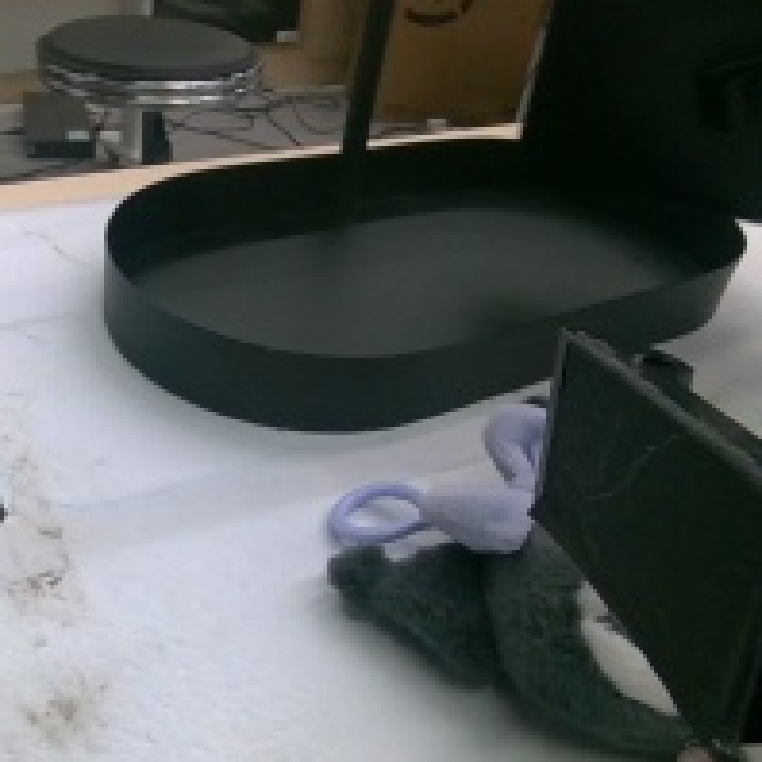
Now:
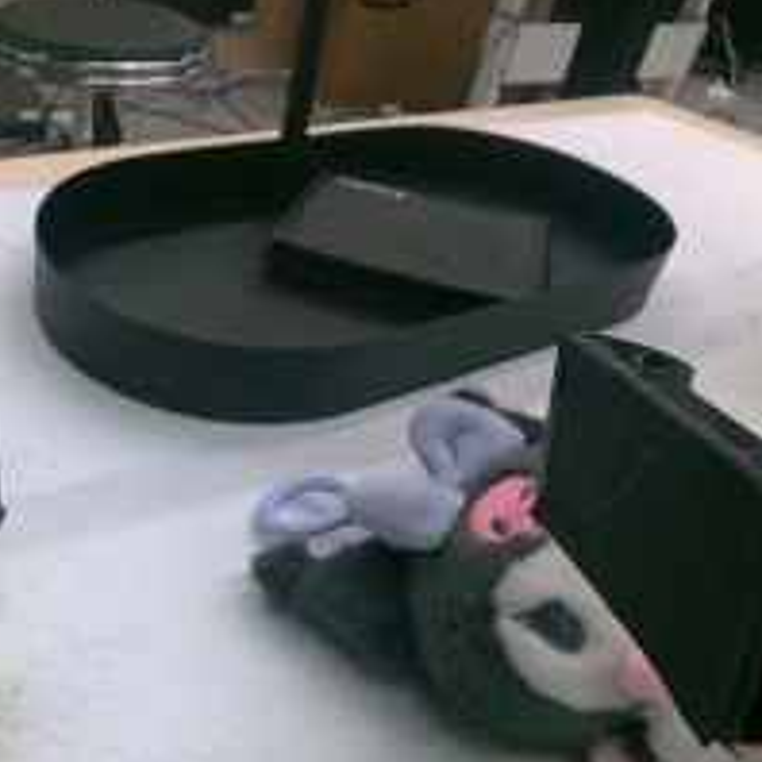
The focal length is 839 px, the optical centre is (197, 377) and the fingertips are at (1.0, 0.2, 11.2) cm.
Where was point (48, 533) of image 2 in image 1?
[125, 536]
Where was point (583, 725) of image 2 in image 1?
[670, 729]
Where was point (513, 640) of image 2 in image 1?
[599, 642]
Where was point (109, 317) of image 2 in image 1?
[178, 327]
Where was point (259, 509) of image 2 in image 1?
[332, 515]
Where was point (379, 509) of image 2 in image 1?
[456, 514]
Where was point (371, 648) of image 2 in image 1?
[451, 650]
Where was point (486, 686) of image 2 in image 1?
[570, 689]
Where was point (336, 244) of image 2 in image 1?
[398, 255]
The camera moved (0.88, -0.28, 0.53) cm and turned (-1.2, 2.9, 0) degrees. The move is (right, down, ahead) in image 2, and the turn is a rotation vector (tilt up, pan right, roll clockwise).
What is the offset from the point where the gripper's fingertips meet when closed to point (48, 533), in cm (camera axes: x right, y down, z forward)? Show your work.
In image 1: (125, 536)
Lens distortion: small
Without the rotation = (125, 536) rotated by (1.2, -2.9, 0) degrees = (82, 519)
Disparity in x = 82 - 48 = 34 px
Pixels from centre = 82 - 197 = -115 px
Depth = (focal length * move right - pixels from centre * move ahead) / disparity = (839 * 0.88 - (-115) * 0.53) / 34 = (738.32 - (-60.95)) / 34 = 799.27 / 34 = 23.5 cm
Right of the camera = (x - centre x) * depth / focal length = (48 - 197) * 23.5 / 839 = -4.2 cm
Down from the camera = (y - centre y) * depth / focal length = (533 - 377) * 23.5 / 839 = 4.4 cm
Offset = (right, down, depth) - fingertips = (-4.2, 4.4, 23.5) - (1.0, 0.2, 11.2) = (-5.2, 4.2, 12.3) cm
Would the fingertips close on that exact spot? no
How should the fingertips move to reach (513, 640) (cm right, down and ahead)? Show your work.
In image 1: (599, 642)
Lens distortion: small
Without the rotation = (599, 642) rotated by (1.2, -2.9, 0) degrees = (546, 617)
Disparity in x = 546 - 513 = 33 px
Pixels from centre = 546 - 197 = 349 px
Depth = (focal length * move right - pixels from centre * move ahead) / disparity = (839 * 0.88 - 349 * 0.53) / 33 = (738.32 - 184.97) / 33 = 553.35 / 33 = 16.8 cm
Right of the camera = (x - centre x) * depth / focal length = (513 - 197) * 16.8 / 839 = 6.3 cm
Down from the camera = (y - centre y) * depth / focal length = (640 - 377) * 16.8 / 839 = 5.3 cm
Offset = (right, down, depth) - fingertips = (6.3, 5.3, 16.8) - (1.0, 0.2, 11.2) = (5.3, 5.1, 5.6) cm
Would the fingertips close on that exact spot? no
